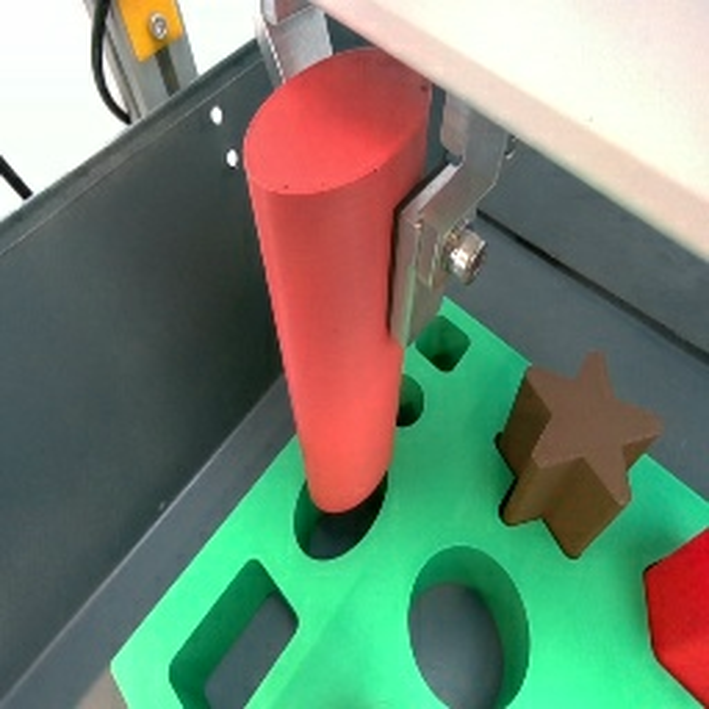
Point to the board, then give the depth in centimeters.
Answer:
[264,624], 23.8 centimeters

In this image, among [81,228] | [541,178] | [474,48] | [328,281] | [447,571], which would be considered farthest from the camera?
[541,178]

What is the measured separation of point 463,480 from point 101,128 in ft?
1.076

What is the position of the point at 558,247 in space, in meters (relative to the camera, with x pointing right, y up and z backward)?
(0.168, 0.064, -0.341)

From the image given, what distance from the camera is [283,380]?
0.312 meters

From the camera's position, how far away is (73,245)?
0.660 feet

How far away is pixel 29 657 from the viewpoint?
23.6 cm

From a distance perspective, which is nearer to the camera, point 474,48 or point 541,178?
point 474,48

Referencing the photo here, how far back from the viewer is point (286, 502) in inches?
8.63

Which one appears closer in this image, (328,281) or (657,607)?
(328,281)

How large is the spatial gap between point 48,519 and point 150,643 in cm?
8.2

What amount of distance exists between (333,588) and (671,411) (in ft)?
0.796

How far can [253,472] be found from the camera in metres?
0.282

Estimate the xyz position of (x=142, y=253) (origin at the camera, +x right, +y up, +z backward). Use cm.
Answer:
(-10.7, 4.0, -22.5)

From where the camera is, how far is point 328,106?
0.362 ft

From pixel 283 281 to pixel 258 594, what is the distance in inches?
6.36

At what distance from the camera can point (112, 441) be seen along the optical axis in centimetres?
23.8

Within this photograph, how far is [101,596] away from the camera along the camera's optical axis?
0.826ft
